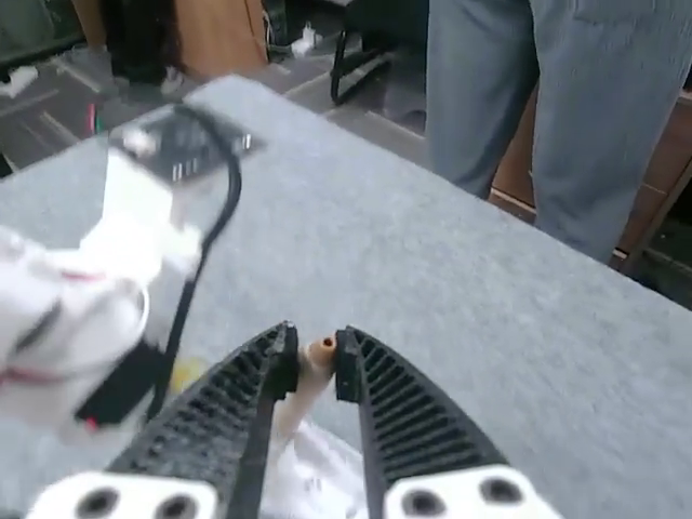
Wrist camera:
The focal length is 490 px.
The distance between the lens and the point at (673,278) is 1245 mm.
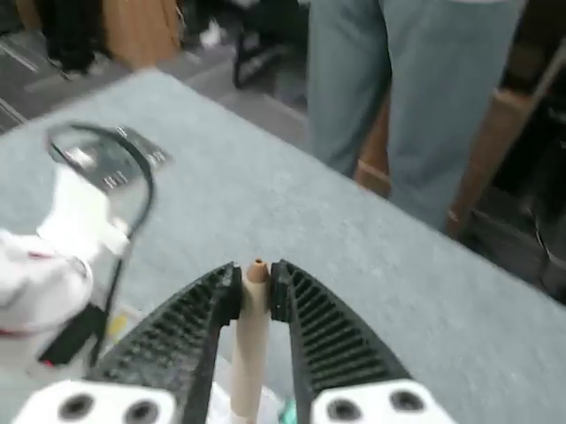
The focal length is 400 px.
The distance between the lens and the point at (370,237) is 511 mm.
